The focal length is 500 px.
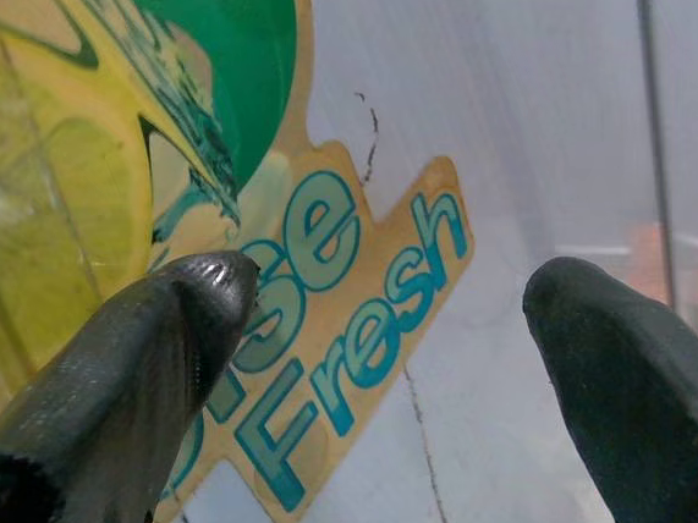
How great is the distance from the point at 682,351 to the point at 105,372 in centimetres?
7.5

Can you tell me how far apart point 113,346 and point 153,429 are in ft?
0.048

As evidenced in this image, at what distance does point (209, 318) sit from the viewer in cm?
8.7

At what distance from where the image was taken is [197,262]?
0.091 m

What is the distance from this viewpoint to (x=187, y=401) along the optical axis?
0.083 meters

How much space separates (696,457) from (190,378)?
7.2cm

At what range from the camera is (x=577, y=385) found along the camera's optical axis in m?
0.084

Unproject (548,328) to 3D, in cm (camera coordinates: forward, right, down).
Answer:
(9.4, 3.8, 1.3)

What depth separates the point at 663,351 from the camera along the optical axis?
6.6 cm

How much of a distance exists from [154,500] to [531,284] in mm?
80

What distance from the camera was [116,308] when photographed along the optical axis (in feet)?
0.231

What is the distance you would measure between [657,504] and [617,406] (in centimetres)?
1.3

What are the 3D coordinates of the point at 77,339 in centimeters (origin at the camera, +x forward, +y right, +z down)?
(6.5, -3.6, 1.0)

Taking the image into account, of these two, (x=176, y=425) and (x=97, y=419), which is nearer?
(x=97, y=419)

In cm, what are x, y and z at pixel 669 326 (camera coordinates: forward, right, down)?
(7.0, 4.5, 0.9)

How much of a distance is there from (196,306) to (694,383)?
0.073m

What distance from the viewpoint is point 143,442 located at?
0.223ft

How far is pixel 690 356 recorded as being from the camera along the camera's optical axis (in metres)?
0.065

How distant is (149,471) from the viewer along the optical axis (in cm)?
7.1
